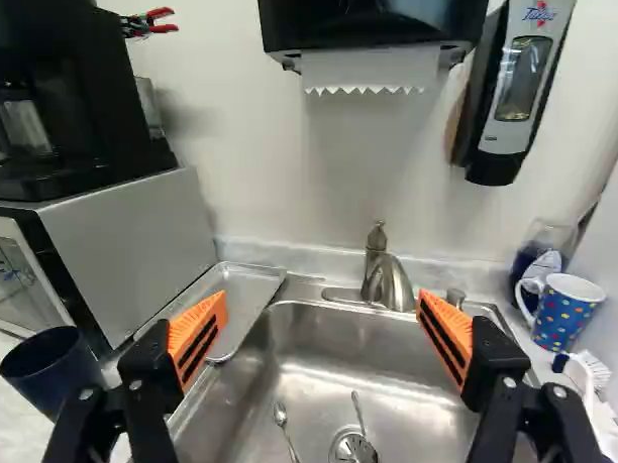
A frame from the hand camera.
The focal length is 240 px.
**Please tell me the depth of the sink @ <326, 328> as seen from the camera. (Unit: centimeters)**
The sink @ <326, 328> sits about 59.8 centimeters away.

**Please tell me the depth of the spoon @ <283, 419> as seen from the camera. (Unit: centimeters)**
The spoon @ <283, 419> sits about 53.0 centimeters away.

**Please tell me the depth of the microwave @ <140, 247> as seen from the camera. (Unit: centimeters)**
The microwave @ <140, 247> sits about 50.0 centimeters away.

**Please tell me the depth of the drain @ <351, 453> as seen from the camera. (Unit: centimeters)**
The drain @ <351, 453> sits about 47.4 centimeters away.

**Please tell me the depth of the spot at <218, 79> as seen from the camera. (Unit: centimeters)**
The spot at <218, 79> sits about 58.2 centimeters away.

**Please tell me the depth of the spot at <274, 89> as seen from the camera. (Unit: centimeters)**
The spot at <274, 89> sits about 55.8 centimeters away.

